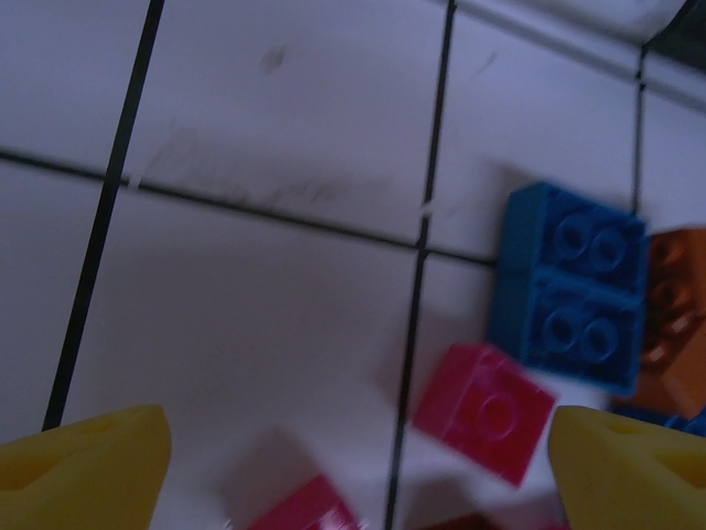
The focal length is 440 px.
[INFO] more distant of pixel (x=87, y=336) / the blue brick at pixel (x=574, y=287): the blue brick at pixel (x=574, y=287)
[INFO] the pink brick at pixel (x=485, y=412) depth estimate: 0.131 m
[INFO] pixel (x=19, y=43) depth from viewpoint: 0.121 m
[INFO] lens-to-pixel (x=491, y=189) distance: 0.166 m
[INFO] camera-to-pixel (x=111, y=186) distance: 0.124 m
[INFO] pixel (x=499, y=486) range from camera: 0.152 m
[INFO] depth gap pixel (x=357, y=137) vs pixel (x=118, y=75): 0.022 m
